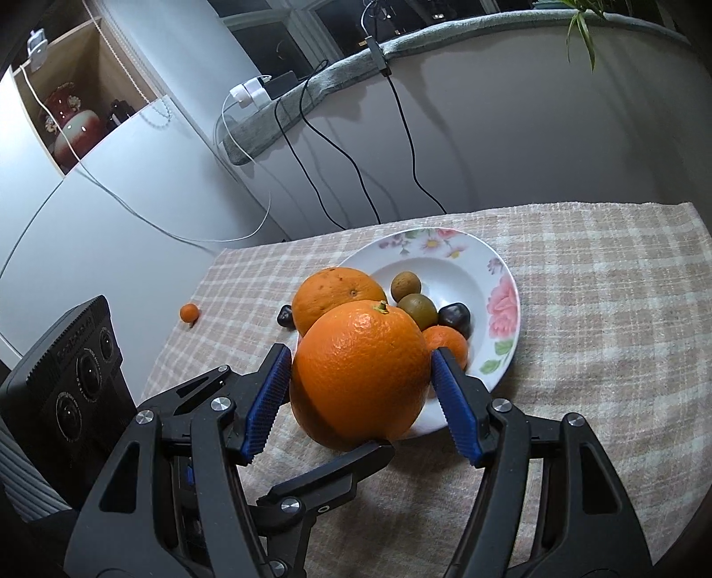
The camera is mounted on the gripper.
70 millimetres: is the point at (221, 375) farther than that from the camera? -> Yes.
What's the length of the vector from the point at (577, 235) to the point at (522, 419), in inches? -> 8.2 inches.
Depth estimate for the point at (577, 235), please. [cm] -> 18.7 centimetres.
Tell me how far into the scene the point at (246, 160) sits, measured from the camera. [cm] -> 53.2 centimetres.
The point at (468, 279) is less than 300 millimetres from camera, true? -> Yes.
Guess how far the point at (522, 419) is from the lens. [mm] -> 65 millimetres.
